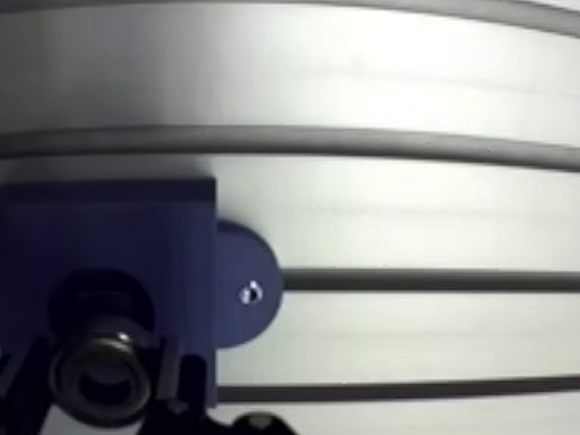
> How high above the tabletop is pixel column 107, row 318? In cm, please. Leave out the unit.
4.0
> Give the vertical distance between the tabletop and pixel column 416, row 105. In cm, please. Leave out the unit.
0.0
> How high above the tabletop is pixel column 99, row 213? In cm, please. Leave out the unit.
2.1
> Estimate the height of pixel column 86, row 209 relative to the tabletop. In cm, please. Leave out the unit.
2.0
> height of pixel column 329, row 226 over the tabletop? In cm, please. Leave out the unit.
0.0
